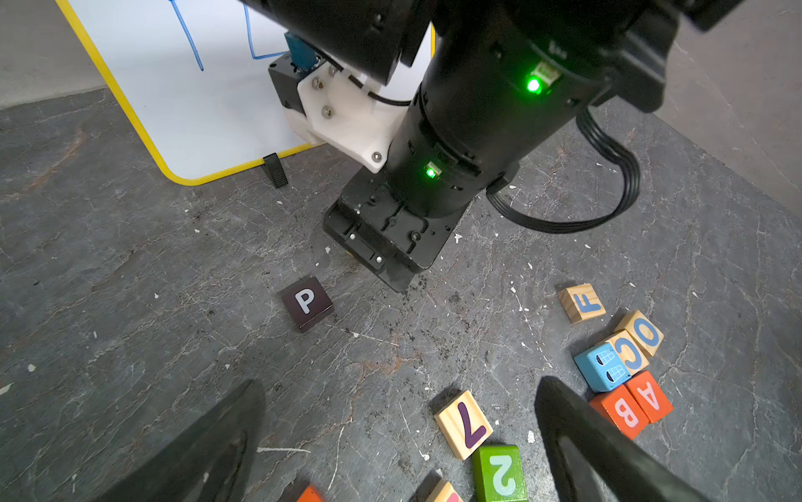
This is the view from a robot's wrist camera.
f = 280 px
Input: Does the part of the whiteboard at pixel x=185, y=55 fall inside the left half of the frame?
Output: Yes
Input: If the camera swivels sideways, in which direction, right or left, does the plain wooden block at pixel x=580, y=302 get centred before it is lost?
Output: Right
